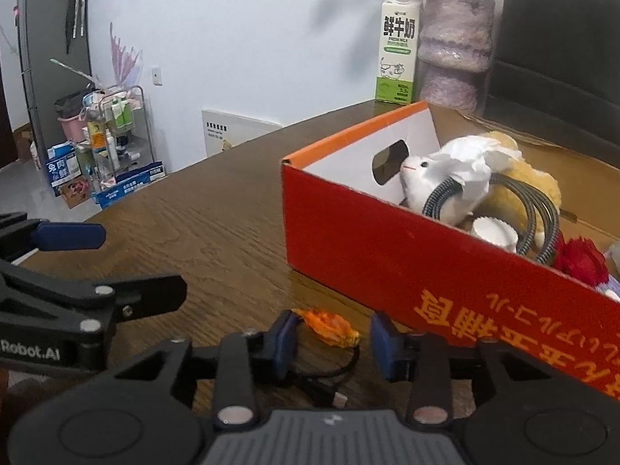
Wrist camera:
**Question:** Which of the orange wrapper @ <331, 325> or the worktop @ <227, 229> sits with a smaller gap to the image's lower border? Answer in JSON.
**Answer:** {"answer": "the orange wrapper"}

**Question:** Suppose a coordinate system puts the worktop @ <227, 229> at a lower x than the orange wrapper @ <331, 325>. Toward which image side, right or left, does x increase? Answer in JSON.
**Answer:** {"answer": "right"}

**Question:** Imagine looking back at the camera from the far side of the scene. Would the orange wrapper @ <331, 325> be on your left or right compared to the worktop @ <227, 229>? Answer in JSON.
**Answer:** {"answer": "left"}

**Question:** Is the horizontal gap from the red box @ <423, 274> to the right edge bigger than half the image width? Answer in JSON.
**Answer:** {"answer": "no"}

**Question:** Comparing closeness to the camera, which of these claims is a mistake: the orange wrapper @ <331, 325> is nearer or the worktop @ <227, 229> is nearer? Answer in JSON.
**Answer:** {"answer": "the worktop is nearer"}

